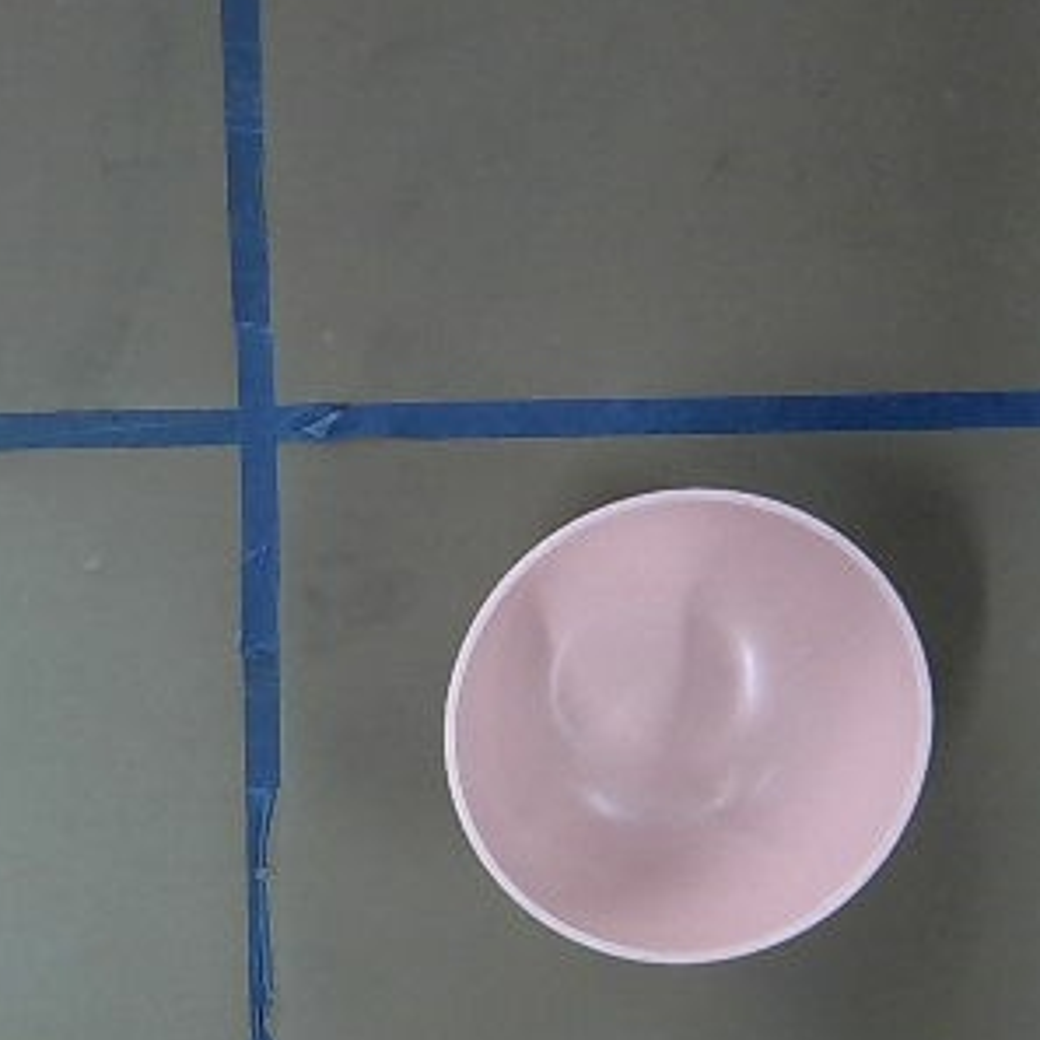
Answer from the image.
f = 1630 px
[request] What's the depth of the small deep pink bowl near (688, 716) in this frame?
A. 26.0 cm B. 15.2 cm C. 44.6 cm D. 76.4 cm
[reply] C.
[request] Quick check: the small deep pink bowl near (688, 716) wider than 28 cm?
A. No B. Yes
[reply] A.
